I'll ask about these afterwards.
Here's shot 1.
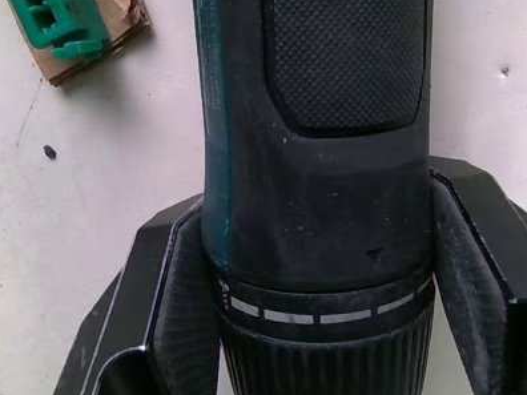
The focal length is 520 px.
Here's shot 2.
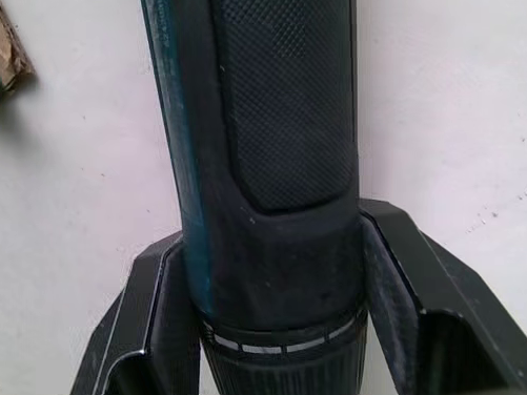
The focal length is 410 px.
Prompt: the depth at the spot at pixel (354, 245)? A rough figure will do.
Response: 8 cm.

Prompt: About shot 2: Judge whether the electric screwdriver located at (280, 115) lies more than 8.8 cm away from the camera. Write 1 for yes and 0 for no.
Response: 0

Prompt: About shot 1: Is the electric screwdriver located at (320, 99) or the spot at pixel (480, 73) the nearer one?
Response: The electric screwdriver located at (320, 99).

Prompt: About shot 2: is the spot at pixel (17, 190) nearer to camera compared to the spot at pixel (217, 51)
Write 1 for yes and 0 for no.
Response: 0

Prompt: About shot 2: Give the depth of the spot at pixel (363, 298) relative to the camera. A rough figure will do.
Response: 8 cm.

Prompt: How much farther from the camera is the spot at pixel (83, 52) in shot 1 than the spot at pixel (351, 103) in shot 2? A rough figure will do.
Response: 2 cm.

